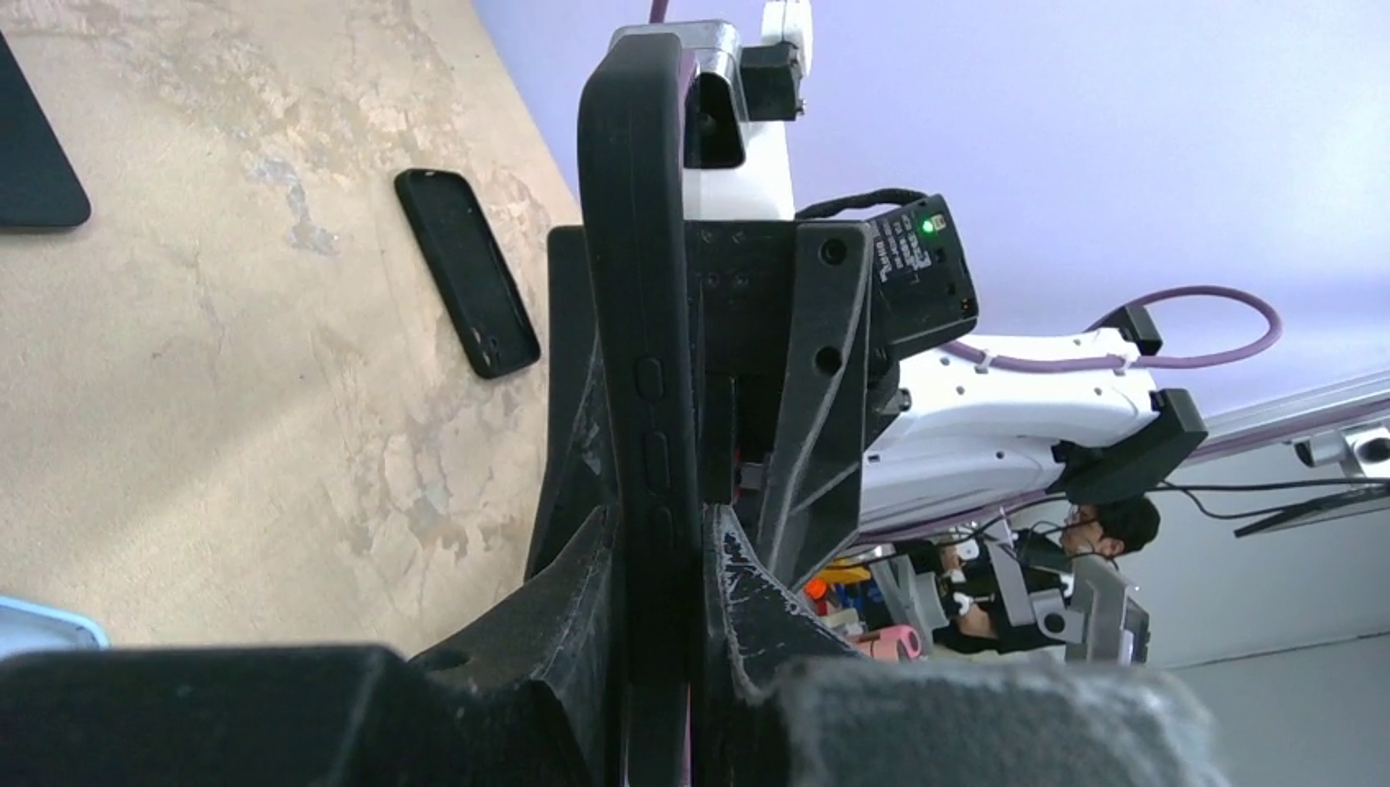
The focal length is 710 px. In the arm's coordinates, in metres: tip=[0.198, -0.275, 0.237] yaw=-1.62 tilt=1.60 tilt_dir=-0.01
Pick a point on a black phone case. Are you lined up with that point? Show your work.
Black phone case: pixel (476, 282)
Going straight down, the gripper lands at: (54, 722)
Error right in the image: about 0.076 m
Error up in the image: about 0.328 m
Image right, in the arm's axes = (cos(yaw), sin(yaw)) = (cos(-1.62), sin(-1.62)) = (-0.049, -0.999)
Image up, in the arm's axes = (-sin(yaw), cos(yaw)) = (0.999, -0.049)
Move = error right * image right + error up * image up = 0.076 * (-0.049, -0.999) + 0.328 * (0.999, -0.049) = (0.324, -0.092) m
Goal = tip + move = (0.198, -0.275) + (0.324, -0.092) = (0.522, -0.367) m
Length of the move = sqrt(0.324^2 + (-0.092)^2) = 0.337 m
Lined up (within 0.02 m)? 0.337 >= 0.02, so no
